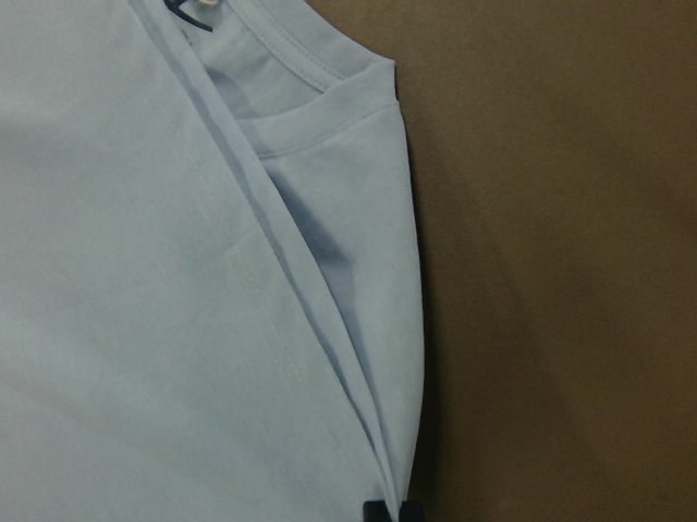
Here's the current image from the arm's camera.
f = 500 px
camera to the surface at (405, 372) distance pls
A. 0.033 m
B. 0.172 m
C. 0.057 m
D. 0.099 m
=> B
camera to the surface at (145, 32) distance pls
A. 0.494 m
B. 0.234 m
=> B
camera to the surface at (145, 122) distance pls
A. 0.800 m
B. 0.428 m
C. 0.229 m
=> C
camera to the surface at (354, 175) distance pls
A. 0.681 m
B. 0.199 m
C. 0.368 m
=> B
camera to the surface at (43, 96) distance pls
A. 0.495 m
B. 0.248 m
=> B
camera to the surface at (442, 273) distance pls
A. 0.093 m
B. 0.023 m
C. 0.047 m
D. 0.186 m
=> D
